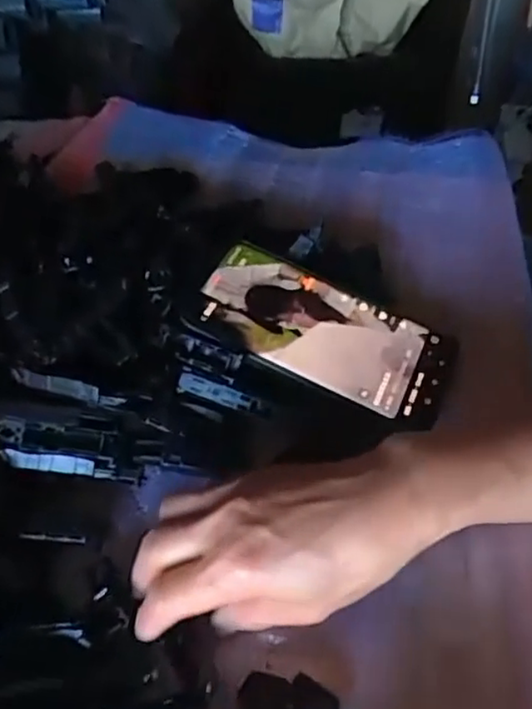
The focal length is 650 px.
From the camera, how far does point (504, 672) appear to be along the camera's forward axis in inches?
12.06

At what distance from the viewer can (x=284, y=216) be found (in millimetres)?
514

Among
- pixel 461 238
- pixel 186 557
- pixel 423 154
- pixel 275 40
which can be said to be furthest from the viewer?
pixel 275 40

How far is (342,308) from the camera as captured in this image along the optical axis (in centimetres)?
41.3

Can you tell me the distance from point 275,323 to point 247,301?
0.02m

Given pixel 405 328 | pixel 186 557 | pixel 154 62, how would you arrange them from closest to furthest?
pixel 186 557 < pixel 405 328 < pixel 154 62

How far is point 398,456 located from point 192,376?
0.14 m

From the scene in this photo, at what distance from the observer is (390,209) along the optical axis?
52.6 cm

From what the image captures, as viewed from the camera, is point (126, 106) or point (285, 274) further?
point (126, 106)

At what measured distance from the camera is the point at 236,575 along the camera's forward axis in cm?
27.0

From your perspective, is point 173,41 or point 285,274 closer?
point 285,274

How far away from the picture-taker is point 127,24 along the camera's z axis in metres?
1.16

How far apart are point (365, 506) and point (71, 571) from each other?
157 mm

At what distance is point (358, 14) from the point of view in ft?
3.70

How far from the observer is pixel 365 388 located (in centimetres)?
38.2

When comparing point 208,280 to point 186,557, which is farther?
point 208,280

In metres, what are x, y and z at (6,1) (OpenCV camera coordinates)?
(-0.325, -0.446, 0.830)

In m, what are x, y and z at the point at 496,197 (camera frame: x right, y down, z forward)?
(0.194, -0.132, 0.527)

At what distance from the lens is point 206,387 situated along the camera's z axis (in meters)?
0.38

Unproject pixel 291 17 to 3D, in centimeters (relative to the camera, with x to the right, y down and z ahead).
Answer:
(4.3, -54.3, 102.7)

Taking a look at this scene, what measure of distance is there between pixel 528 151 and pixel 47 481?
2.664 ft

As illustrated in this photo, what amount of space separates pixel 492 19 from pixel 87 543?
112.7cm

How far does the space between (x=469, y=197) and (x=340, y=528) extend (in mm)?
360
